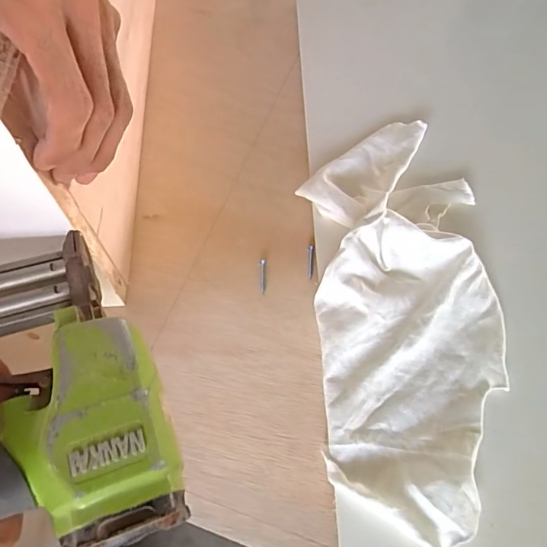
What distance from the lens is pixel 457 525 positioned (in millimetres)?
272

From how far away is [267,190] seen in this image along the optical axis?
444 mm

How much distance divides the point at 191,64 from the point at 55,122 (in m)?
0.364

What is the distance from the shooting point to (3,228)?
0.283 m

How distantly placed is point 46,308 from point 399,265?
0.253m

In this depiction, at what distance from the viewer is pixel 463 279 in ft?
1.136

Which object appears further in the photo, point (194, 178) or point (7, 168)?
point (194, 178)

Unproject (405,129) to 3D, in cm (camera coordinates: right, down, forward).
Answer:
(12.6, -13.7, 43.5)

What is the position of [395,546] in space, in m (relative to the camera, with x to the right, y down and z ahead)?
(0.075, 0.169, 0.282)

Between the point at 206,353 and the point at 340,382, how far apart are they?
109 mm

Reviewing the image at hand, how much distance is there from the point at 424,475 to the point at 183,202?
1.006 feet

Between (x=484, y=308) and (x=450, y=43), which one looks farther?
(x=450, y=43)

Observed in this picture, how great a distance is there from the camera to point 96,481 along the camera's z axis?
0.666 feet

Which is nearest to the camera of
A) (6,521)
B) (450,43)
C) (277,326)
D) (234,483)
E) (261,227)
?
(6,521)

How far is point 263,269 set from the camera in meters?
0.391

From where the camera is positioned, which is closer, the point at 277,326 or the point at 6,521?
the point at 6,521

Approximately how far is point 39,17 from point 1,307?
15.2 centimetres

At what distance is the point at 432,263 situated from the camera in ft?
1.178

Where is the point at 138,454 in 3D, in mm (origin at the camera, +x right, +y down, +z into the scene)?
(-62, 83, 210)

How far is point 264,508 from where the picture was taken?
0.308m

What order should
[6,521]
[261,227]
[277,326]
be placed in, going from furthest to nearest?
[261,227] > [277,326] > [6,521]

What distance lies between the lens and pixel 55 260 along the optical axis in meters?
0.270

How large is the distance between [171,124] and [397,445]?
38.7cm
